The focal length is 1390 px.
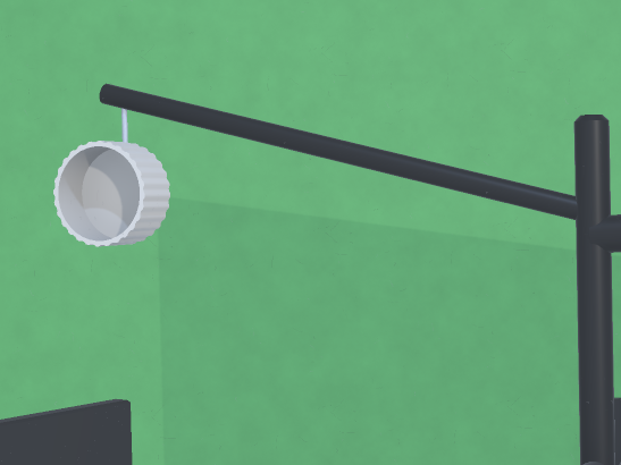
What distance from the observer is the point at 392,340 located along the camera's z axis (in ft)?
8.668

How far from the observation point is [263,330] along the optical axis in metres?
2.639

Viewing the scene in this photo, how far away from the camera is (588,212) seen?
1.449ft

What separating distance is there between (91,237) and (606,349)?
18.9 centimetres

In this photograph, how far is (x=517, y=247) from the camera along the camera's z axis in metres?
2.641

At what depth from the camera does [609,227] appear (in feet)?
1.440

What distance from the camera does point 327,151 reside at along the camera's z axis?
48.0 cm

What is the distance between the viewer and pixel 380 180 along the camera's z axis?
2.636 m

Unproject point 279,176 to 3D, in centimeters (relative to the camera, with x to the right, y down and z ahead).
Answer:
(-5.8, -10.6, 263.3)

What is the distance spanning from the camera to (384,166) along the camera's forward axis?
0.471 metres

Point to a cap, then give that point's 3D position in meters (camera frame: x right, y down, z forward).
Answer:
[111, 193], at (-0.073, -0.014, 0.516)

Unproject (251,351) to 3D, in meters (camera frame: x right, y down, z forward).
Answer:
(-0.112, 0.225, 2.639)
